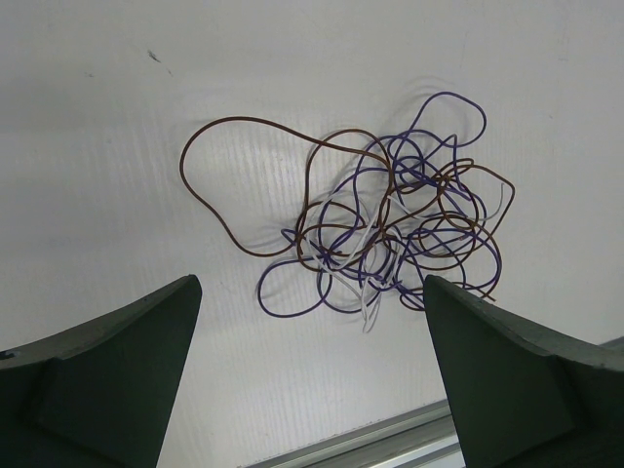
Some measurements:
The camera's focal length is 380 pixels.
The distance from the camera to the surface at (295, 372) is 27.0cm.
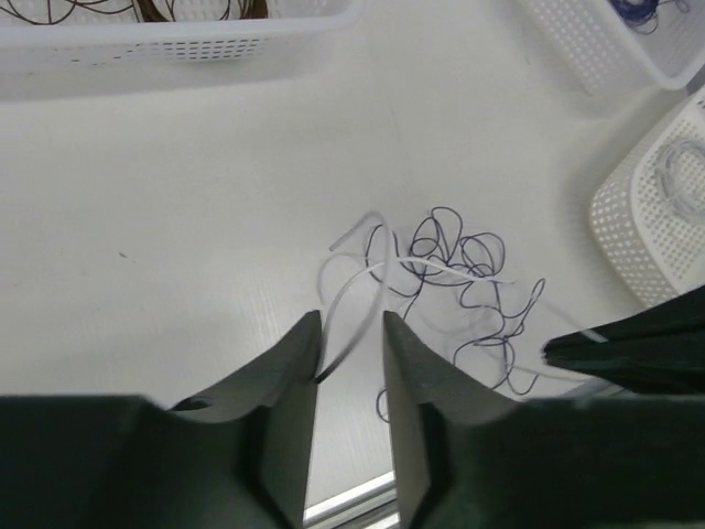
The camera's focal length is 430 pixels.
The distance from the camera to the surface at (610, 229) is 51.2cm.
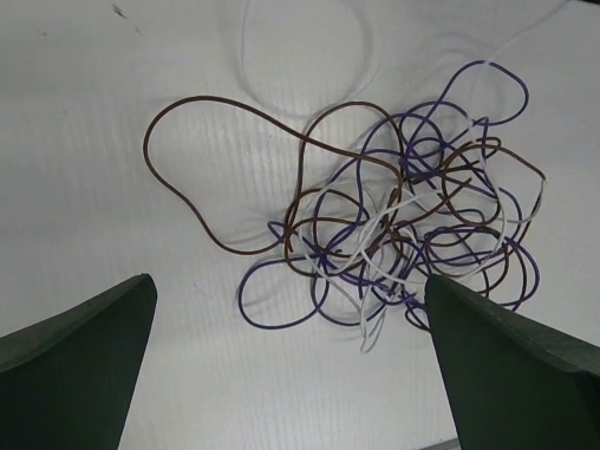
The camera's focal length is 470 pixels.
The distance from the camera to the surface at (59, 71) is 20.2cm.
